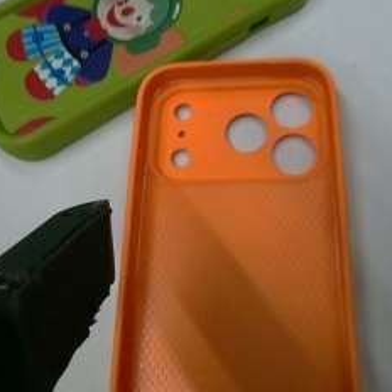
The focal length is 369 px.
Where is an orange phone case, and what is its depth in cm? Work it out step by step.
Pixel: (238, 257)
Opposite edges: (125, 225), (348, 225)
Span in the image = 348 - 125 = 223 px
Physical span ≈ 7.8 cm
Distance = focal length * physical span / span in the image = 369 * 7.8 / 223 = 12.9 cm
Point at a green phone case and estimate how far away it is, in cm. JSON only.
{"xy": [112, 44], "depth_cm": 15.4}
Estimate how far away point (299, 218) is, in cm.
13.2
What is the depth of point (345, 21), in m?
0.16
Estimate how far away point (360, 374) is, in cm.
11.7
